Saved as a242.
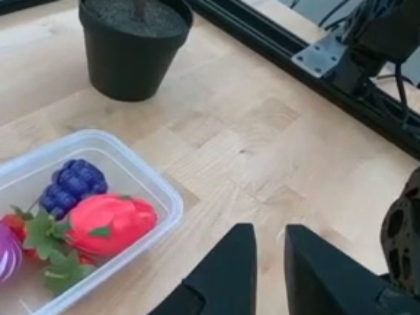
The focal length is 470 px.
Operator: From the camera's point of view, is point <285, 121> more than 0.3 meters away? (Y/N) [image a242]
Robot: Y
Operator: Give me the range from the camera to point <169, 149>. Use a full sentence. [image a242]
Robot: Point <169, 149> lies at roughly 0.506 meters from the camera.
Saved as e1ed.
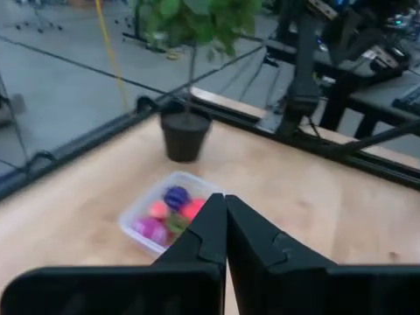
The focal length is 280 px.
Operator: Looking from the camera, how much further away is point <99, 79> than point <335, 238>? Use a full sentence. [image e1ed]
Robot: The depth of point <99, 79> exceeds that of point <335, 238> by 2.760 meters.
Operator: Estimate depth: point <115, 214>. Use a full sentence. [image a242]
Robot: The estimated depth of point <115, 214> from the camera is 0.355 meters.
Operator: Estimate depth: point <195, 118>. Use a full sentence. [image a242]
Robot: The estimated depth of point <195, 118> from the camera is 0.556 meters.
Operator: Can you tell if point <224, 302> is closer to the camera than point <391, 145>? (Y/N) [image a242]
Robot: Y
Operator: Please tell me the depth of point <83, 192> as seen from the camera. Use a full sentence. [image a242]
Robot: The range from the camera to point <83, 192> is 0.379 meters.
